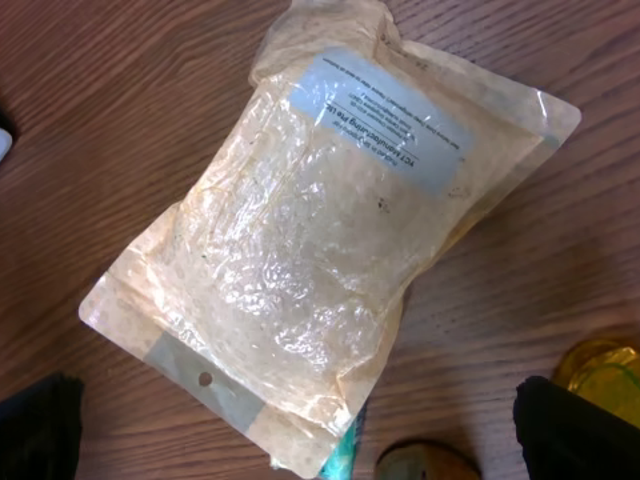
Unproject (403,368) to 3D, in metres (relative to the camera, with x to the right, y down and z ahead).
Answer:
(0.048, 0.075, 0.252)

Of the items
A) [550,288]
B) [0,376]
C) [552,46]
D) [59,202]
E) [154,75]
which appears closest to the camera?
[552,46]

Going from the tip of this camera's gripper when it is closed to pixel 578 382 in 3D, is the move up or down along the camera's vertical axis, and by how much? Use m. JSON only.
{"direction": "down", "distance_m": 0.034}

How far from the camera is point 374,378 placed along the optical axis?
221 mm

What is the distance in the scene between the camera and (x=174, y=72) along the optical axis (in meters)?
0.241

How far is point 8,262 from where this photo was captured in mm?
308

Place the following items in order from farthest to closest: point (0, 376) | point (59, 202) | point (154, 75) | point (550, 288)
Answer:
point (0, 376)
point (59, 202)
point (154, 75)
point (550, 288)

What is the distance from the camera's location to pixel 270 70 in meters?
0.186

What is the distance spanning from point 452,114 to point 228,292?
0.131 meters

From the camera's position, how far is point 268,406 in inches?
9.27

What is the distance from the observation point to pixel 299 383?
0.225 m

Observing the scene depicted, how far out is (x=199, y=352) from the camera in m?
0.231

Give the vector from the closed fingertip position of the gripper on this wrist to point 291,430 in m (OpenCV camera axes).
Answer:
(-0.013, 0.069, 0.141)

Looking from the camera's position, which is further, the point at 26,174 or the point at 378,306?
the point at 26,174

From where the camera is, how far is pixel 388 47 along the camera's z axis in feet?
0.648

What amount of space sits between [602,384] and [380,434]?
0.414 feet

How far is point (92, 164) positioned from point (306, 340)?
0.178 metres

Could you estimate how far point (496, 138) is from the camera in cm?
19.2

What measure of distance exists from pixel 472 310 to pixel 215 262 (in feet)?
0.451

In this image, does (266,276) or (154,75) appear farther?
(154,75)

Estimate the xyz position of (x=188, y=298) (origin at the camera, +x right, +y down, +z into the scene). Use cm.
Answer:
(-6.7, 3.0, 21.8)

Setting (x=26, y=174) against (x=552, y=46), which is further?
(x=26, y=174)

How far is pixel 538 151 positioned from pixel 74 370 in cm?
33.8

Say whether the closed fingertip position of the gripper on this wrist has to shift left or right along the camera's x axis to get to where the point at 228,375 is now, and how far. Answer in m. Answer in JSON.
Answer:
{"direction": "left", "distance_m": 0.047}

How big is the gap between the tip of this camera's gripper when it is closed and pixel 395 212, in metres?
0.117

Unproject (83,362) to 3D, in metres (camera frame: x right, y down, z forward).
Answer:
(-0.175, 0.091, 0.314)

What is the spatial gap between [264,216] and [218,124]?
7.9cm
